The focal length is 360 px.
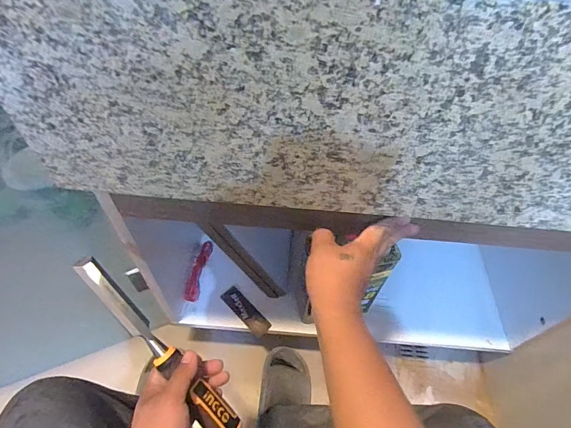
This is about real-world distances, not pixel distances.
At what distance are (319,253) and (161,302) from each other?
1.564ft

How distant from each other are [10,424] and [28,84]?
0.351 meters

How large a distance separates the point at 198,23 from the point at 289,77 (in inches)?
2.85

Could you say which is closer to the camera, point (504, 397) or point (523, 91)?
point (523, 91)

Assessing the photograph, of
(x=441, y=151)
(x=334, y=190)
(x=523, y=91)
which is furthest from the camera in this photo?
(x=334, y=190)

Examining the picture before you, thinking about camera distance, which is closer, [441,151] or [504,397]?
[441,151]

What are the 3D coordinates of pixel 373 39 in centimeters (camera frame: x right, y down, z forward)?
(6.1, -12.0, 24.5)

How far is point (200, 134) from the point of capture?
0.327 metres

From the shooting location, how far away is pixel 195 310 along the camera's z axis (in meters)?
0.845

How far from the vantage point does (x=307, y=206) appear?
396mm

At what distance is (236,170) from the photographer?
360 millimetres

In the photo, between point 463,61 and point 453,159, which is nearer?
point 463,61

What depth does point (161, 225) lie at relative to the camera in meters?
0.918

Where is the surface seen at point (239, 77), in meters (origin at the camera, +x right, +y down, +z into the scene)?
(-0.035, -0.105, 0.277)

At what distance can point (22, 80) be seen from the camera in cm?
29.7

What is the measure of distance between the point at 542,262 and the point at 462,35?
2.234ft

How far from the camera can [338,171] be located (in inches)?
13.77

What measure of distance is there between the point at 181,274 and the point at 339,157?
713 millimetres

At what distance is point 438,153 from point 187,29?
0.757ft

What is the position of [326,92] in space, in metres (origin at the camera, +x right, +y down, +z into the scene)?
(0.032, -0.096, 0.280)

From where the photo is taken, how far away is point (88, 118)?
1.061 ft

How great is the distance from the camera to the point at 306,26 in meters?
0.241

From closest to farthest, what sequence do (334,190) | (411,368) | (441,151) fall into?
1. (441,151)
2. (334,190)
3. (411,368)
